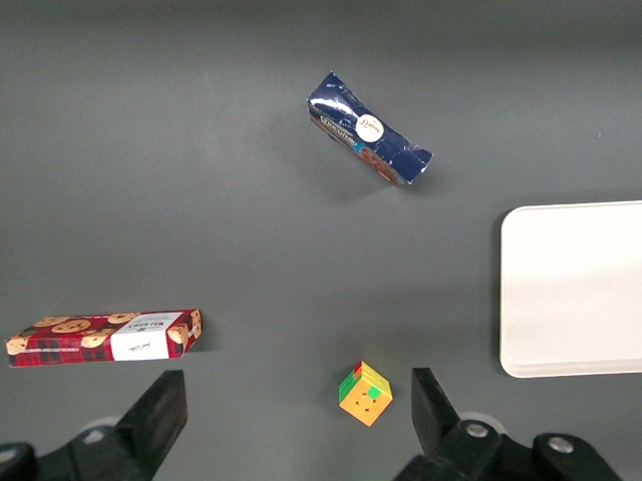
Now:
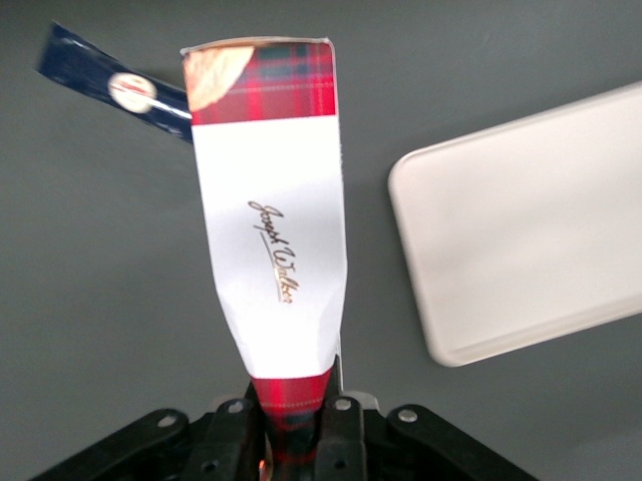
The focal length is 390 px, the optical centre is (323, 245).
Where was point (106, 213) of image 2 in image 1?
[309, 197]
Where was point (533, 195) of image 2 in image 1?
[600, 266]
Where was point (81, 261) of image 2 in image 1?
[281, 223]
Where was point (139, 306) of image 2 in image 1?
[308, 265]
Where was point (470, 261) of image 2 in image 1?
[543, 299]
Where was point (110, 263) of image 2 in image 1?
[299, 230]
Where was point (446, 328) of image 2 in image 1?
[512, 341]
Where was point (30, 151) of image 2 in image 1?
[275, 144]
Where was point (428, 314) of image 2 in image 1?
[502, 328]
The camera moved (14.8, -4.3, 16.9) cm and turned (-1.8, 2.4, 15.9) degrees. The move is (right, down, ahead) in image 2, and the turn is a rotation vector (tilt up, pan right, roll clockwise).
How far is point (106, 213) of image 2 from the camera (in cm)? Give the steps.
Same point in image 1: (309, 197)
Lens distortion: small
Without the rotation = (309, 197) rotated by (1.8, -2.4, -15.9) degrees = (278, 192)
Shift in x = 278 - 106 = 172 px
Pixels from centre = 278 - 323 = -45 px
Depth = (focal length · move right - pixels from centre · move ahead) / shift = (390 · 14.8 - (-45) · 16.9) / 172 = (5772 - (-760.5)) / 172 = 6532.5 / 172 = 38.0 cm
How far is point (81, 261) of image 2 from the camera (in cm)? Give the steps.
Same point in image 1: (281, 223)
Lens distortion: small
Without the rotation = (281, 223) rotated by (1.8, -2.4, -15.9) degrees = (258, 225)
Shift in x = 258 - 81 = 177 px
Pixels from centre = 258 - 323 = -65 px
Depth = (focal length · move right - pixels from centre · move ahead) / shift = (390 · 14.8 - (-65) · 16.9) / 177 = (5772 - (-1098.5)) / 177 = 6870.5 / 177 = 38.8 cm
